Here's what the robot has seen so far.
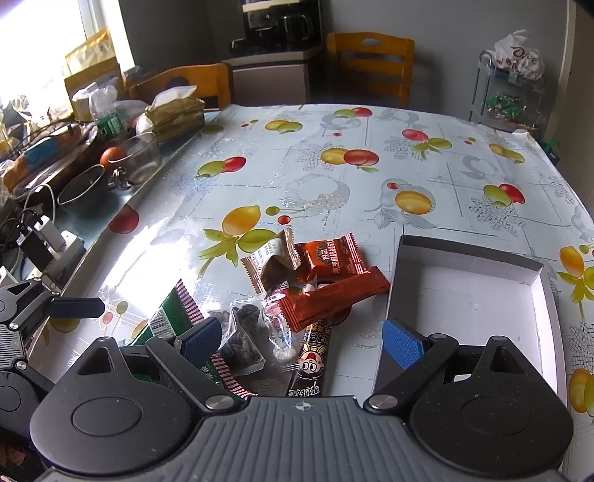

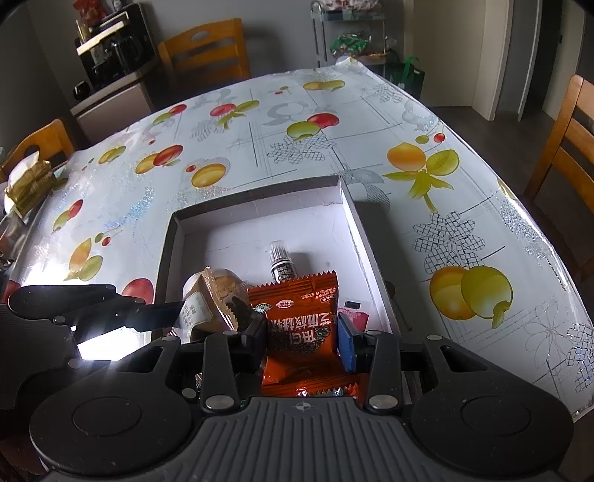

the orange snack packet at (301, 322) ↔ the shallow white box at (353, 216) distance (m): 0.152
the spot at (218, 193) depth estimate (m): 0.353
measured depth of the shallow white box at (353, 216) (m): 0.262
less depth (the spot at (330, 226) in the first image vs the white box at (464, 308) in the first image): white box at (464, 308) in the first image
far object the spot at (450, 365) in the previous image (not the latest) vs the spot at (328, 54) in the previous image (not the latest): spot at (328, 54) in the previous image (not the latest)
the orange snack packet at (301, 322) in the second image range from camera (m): 0.137
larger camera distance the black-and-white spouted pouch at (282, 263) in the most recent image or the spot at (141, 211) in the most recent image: spot at (141, 211) in the most recent image
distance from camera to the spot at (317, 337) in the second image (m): 0.132
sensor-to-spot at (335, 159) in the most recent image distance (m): 0.358
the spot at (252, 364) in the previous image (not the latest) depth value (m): 0.222
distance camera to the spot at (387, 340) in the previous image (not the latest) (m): 0.122
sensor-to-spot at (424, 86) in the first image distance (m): 1.175
